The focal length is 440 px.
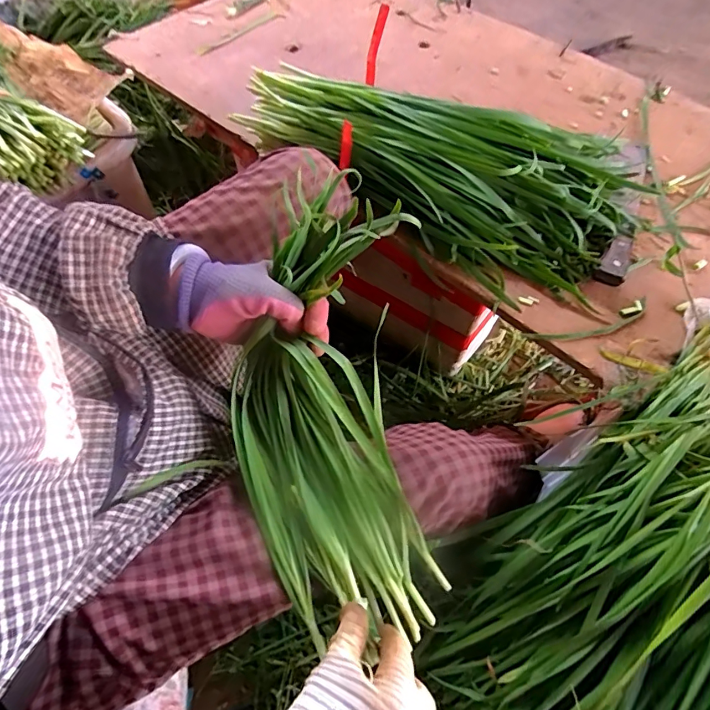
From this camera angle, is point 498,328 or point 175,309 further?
point 498,328

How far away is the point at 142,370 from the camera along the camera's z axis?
1.168 feet

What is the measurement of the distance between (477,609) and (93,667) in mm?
321

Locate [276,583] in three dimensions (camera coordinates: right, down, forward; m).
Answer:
(-0.063, 0.183, 0.355)

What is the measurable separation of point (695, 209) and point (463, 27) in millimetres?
518

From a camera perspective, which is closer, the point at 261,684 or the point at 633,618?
the point at 633,618

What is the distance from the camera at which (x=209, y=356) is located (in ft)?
1.492

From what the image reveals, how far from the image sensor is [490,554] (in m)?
0.420

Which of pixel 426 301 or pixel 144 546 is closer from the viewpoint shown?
pixel 144 546

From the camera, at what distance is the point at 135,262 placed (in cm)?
35.3

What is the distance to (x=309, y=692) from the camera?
0.271 meters

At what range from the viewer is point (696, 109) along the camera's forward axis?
647 mm

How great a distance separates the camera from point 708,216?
0.538 meters

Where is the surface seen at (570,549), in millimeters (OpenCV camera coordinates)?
(185, 167, 382)

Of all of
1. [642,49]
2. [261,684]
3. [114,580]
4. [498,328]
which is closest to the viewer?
[114,580]

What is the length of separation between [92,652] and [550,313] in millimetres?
493

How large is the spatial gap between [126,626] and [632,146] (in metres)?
0.776

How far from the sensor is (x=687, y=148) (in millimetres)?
596

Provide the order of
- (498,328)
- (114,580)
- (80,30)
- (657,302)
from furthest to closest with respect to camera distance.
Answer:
1. (80,30)
2. (498,328)
3. (657,302)
4. (114,580)

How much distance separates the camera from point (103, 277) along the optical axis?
330mm

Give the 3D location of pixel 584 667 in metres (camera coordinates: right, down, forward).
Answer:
(0.180, 0.244, 0.347)

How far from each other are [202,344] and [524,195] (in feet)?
1.228

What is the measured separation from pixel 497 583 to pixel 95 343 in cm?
41.4
